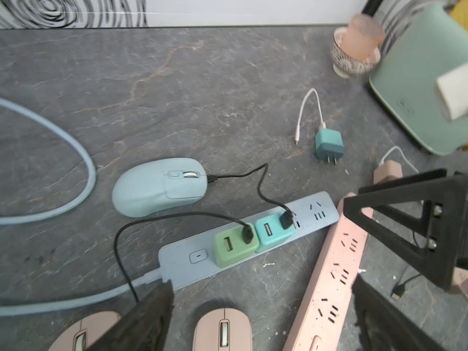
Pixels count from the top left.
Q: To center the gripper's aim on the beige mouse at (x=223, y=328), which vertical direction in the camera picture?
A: down
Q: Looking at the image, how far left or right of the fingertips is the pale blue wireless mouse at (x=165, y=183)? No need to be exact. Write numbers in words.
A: left eleven centimetres
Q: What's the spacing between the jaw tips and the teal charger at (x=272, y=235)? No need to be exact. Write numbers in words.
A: eleven centimetres
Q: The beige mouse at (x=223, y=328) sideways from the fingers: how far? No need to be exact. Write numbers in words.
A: left four centimetres
